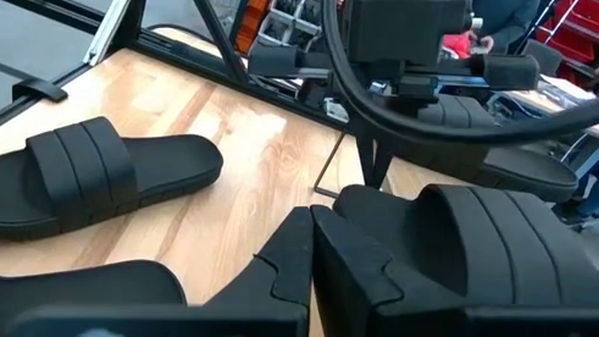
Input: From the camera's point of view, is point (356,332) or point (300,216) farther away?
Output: point (300,216)
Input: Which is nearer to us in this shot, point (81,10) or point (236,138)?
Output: point (236,138)
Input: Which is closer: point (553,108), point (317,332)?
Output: point (317,332)
